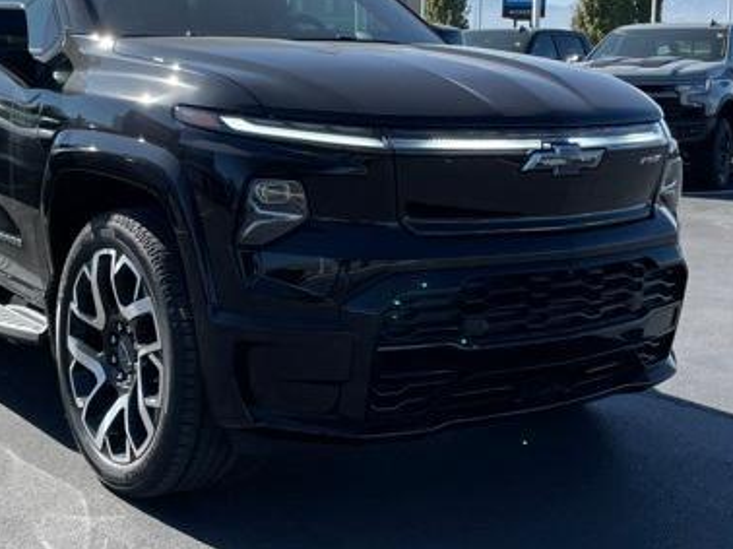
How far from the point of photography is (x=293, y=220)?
2989 mm

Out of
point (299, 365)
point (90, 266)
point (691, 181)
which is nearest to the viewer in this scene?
point (299, 365)

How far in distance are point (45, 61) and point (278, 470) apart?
65.3 inches

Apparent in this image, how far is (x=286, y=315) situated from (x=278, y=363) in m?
0.14

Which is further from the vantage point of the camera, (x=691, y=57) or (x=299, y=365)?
(x=691, y=57)

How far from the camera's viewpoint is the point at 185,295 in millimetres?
3154

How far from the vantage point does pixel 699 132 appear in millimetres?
12354

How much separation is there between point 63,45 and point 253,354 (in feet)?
4.88

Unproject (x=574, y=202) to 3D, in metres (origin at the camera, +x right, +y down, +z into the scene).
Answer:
(0.62, -0.22, 3.38)

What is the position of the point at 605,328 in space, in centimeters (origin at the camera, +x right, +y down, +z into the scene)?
(71, 16, 341)

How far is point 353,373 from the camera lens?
9.78 ft

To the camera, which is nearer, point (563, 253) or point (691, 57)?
point (563, 253)

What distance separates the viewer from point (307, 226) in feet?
9.81

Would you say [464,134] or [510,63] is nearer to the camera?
[464,134]

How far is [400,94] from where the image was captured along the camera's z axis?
10.5 feet

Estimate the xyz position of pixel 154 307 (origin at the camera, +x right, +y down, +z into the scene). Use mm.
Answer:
(-625, 98, 3251)

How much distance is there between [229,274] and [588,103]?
1.29 metres

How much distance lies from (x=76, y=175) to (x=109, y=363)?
62 centimetres

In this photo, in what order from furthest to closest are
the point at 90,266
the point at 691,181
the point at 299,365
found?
1. the point at 691,181
2. the point at 90,266
3. the point at 299,365

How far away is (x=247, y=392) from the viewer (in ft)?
10.0

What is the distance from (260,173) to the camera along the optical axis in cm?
297

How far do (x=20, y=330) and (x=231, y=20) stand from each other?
4.68 ft

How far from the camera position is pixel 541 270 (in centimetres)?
321
